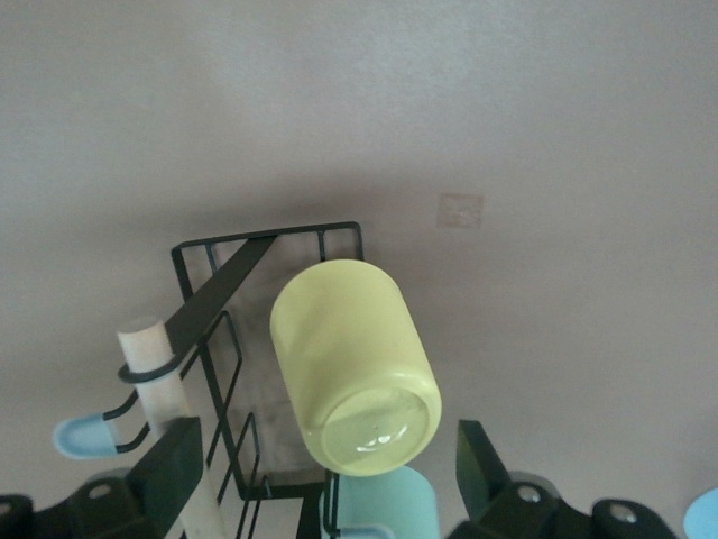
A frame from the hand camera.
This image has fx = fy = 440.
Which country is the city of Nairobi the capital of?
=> Nairobi is the capital of Kenya.
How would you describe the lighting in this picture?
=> The lighting is rather dim and soft, with faint shadows on the pale surface.
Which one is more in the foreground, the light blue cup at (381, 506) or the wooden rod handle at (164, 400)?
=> The wooden rod handle
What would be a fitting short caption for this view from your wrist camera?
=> Cups on a black wire rack
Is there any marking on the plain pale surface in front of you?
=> Yes, there is a faint pinkish-beige square mark on it.
